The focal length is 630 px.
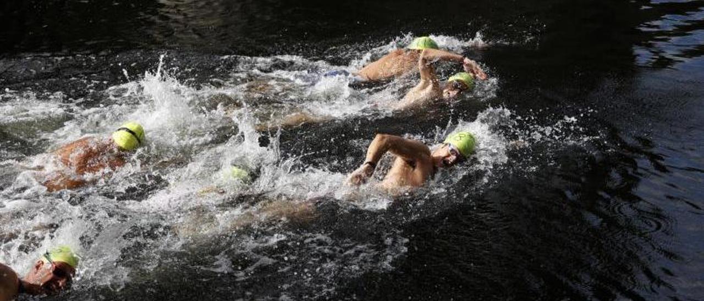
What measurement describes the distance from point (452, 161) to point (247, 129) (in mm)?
2662

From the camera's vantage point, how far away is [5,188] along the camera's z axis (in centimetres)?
698

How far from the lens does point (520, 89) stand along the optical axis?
9.92 meters

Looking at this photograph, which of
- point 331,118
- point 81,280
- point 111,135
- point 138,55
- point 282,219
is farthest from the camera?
point 138,55

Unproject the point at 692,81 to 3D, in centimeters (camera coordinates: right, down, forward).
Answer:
(541, -110, 1009)

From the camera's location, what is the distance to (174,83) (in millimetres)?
9953

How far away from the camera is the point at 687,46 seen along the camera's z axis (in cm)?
1164

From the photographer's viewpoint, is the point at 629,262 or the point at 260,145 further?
the point at 260,145

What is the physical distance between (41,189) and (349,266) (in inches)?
141

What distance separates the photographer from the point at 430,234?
614 cm

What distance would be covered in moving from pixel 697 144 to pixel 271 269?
565 centimetres

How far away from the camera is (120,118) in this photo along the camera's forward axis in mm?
8898

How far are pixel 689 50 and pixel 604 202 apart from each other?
6.39 metres

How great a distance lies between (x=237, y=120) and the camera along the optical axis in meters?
8.81

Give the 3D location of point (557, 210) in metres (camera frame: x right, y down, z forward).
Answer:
(2.12, 0.61, 6.52)

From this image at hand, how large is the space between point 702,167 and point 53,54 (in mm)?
10569

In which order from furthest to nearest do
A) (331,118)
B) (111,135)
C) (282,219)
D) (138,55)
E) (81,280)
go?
(138,55), (331,118), (111,135), (282,219), (81,280)

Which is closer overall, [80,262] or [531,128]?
[80,262]

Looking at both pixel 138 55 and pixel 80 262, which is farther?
pixel 138 55

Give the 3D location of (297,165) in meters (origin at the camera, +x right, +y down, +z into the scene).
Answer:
(-0.66, 0.18, 7.66)

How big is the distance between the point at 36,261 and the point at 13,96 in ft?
16.2

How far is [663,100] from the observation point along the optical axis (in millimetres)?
9359

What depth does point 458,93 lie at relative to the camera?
9719 millimetres
